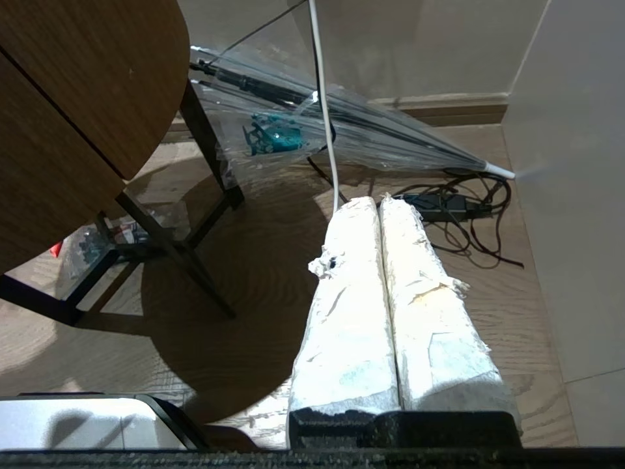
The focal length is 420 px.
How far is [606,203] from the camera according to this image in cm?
47.7

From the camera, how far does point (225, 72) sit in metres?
0.703

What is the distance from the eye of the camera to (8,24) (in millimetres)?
214

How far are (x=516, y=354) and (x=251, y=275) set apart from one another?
1.519 feet

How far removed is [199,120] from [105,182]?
0.326 metres

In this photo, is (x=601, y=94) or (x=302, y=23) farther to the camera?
(x=302, y=23)

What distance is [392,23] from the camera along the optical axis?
0.634m

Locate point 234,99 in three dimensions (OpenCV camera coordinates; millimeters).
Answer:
(-133, -228, 714)

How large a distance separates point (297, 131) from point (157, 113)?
0.394m

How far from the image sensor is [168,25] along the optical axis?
339mm

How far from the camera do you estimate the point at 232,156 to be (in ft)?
2.316

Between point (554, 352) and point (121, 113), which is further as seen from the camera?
point (554, 352)

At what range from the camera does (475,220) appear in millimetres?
735

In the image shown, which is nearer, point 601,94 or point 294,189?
point 601,94

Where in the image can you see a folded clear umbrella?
(340, 136)

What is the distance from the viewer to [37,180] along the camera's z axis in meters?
0.272

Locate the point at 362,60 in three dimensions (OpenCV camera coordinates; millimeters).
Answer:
(83, -295, 703)

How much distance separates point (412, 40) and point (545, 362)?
556 mm
